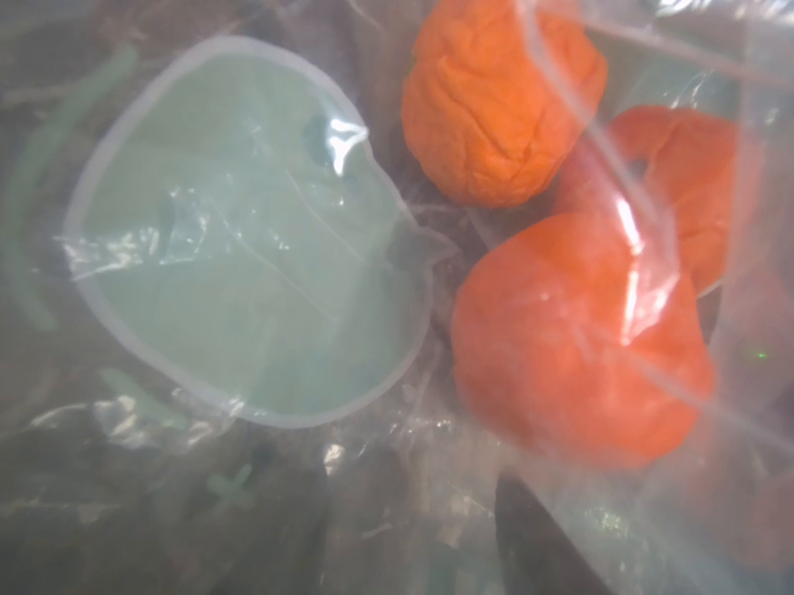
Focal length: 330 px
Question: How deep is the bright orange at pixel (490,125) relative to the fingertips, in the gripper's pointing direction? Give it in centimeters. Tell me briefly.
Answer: Approximately 5.9 cm.

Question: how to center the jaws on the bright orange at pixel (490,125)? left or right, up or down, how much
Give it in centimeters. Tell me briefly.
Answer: 2.6 cm right and 8.5 cm up in the gripper frame.

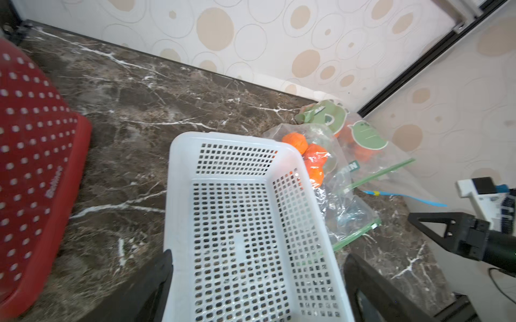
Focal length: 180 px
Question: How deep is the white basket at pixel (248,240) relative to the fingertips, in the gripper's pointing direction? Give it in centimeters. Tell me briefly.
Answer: Approximately 19.5 cm.

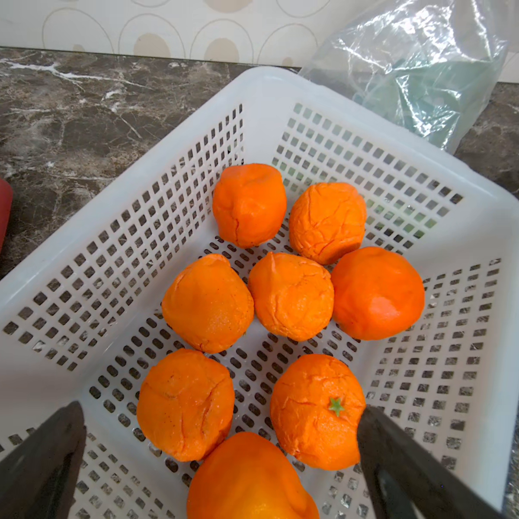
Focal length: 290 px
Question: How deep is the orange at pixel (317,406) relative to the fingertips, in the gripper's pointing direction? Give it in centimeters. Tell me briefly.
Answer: Approximately 6.5 cm.

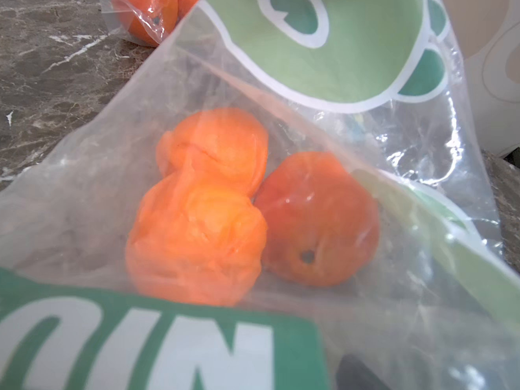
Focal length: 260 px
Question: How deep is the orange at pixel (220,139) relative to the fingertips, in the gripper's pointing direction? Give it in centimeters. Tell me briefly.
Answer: Approximately 6.2 cm.

